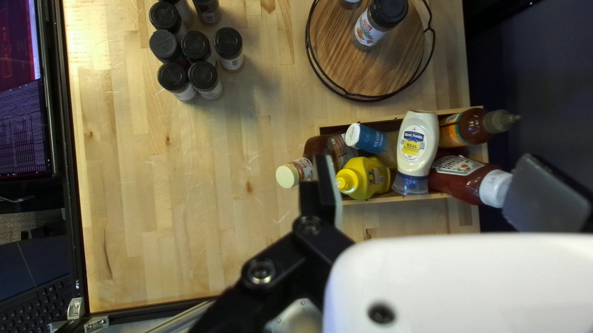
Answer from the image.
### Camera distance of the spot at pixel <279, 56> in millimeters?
about 625 millimetres

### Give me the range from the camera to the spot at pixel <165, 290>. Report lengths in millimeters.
about 602 millimetres

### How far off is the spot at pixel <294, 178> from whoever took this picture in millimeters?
about 457 millimetres

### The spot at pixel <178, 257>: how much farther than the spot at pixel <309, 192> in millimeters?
about 461 millimetres

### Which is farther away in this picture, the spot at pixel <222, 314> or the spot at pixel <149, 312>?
the spot at pixel <149, 312>

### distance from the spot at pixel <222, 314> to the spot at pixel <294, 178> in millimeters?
about 367 millimetres

